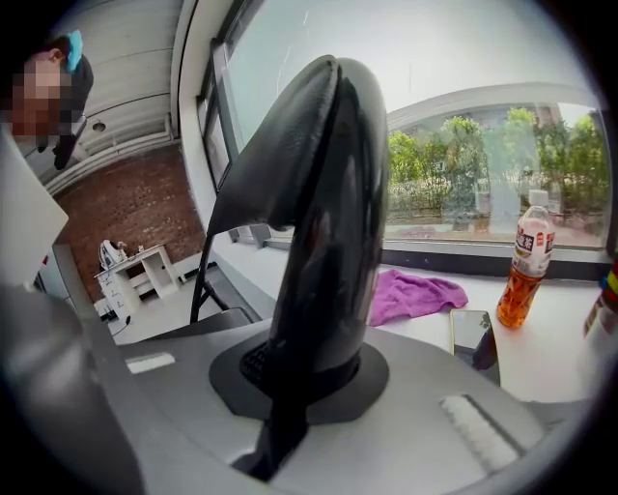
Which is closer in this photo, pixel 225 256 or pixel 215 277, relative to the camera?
pixel 225 256

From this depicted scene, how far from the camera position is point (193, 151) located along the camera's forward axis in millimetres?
1338

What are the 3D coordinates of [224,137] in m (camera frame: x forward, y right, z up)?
(0.832, -0.588, 0.768)

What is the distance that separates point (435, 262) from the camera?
0.978ft

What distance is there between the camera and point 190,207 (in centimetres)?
219.4

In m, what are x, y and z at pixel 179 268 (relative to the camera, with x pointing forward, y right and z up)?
(2.098, -2.255, -0.415)

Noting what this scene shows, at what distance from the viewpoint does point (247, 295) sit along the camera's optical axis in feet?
2.584

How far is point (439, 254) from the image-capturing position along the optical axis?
0.288 m

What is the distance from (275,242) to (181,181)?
2.588m

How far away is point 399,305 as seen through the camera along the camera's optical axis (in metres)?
0.252

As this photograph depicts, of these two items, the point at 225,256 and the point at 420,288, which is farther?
the point at 225,256

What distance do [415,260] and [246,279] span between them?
25.39 inches

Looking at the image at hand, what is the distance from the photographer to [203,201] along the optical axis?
1.504m

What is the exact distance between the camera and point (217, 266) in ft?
7.944

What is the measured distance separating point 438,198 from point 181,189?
325.3cm

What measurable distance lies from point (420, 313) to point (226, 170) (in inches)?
58.97

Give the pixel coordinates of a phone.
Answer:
(472, 339)

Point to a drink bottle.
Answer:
[521, 276]

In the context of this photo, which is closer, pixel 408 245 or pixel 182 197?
pixel 408 245
